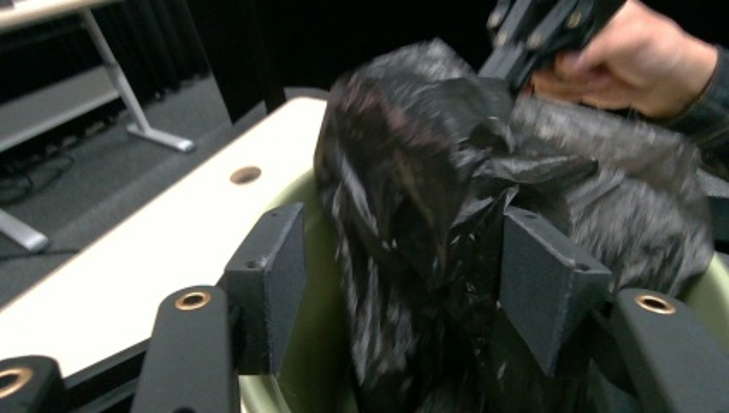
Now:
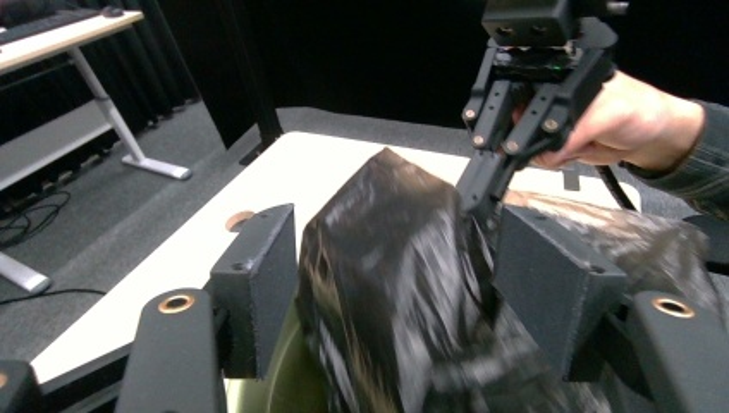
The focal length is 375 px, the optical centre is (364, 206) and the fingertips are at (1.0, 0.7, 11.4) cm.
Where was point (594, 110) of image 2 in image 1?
[613, 26]
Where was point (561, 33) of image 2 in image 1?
out of view
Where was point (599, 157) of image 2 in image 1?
[611, 95]
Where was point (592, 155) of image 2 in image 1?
[605, 90]
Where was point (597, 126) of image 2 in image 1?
[614, 44]
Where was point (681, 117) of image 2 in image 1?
[697, 52]
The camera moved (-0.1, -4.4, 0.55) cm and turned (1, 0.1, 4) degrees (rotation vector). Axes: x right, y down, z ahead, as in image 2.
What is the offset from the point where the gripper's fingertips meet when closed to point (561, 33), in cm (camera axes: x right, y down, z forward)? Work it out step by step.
Match in image 1: out of view, so can't triangulate
Depth ≈ 18.6 cm
Right of the camera ≈ 9.9 cm
Down from the camera ≈ -8.7 cm
From the fingertips = (right, down, depth) - fingertips = (9.9, -8.7, 18.6) - (1.0, 0.7, 11.4) = (8.9, -9.4, 7.2) cm
Between the fingers? no
